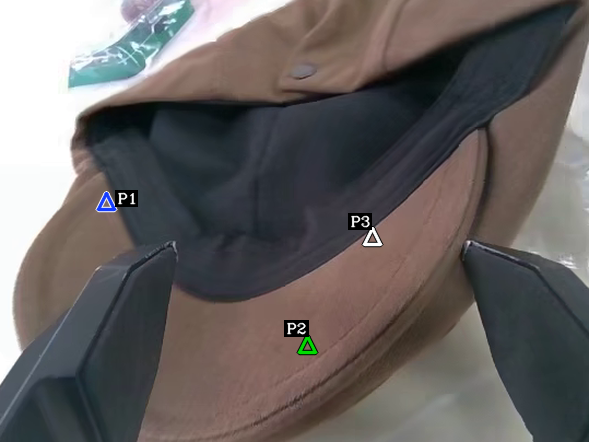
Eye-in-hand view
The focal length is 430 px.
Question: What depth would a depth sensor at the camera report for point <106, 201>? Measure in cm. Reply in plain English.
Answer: Maybe 16.5 centimeters.

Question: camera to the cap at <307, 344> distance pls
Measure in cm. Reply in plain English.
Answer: Somewhere near 10.2 centimeters.

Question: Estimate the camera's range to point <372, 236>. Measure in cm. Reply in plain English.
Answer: Somewhere near 11.6 centimeters.

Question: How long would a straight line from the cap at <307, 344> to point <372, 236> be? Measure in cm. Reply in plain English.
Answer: Best guess: 3.3 centimeters.

